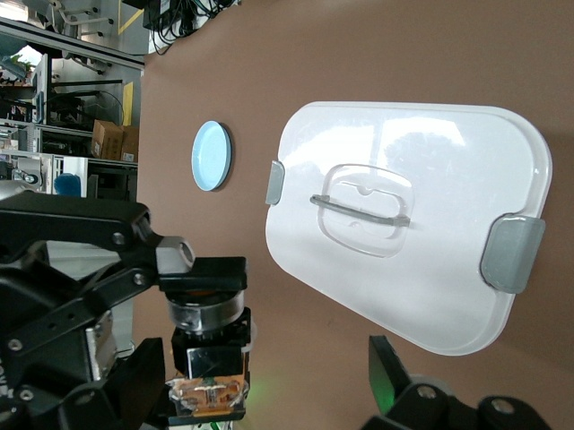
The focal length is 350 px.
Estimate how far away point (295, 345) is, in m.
0.698
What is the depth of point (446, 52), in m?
0.479
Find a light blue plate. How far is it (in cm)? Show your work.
Position in the image: (212, 143)
Edges: (211, 121), (211, 190)
Size in the image = 190 − 121 = 69 px
Real size ≈ 18.7 cm
Distance from the camera = focal length × real size ÷ size in the image = 350 × 18.7 ÷ 69 = 94.9 cm
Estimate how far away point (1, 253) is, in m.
0.216
